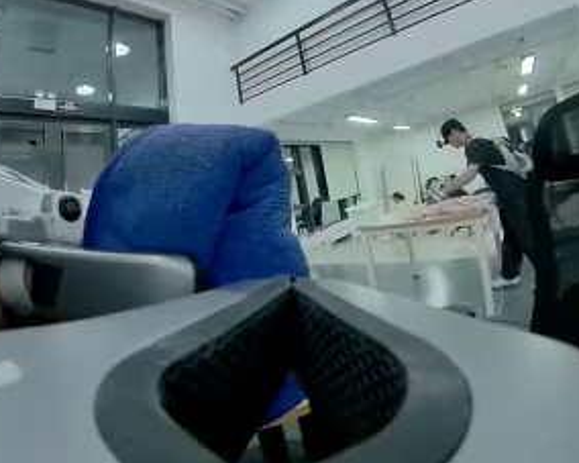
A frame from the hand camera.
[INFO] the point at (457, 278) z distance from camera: 3.0 metres.
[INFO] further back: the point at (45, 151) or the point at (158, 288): The point at (45, 151).
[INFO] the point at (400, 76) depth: 3.5 metres.
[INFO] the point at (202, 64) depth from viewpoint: 4.7 metres.
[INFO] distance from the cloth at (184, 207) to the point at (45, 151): 4.6 metres.
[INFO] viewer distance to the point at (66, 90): 3.5 metres.
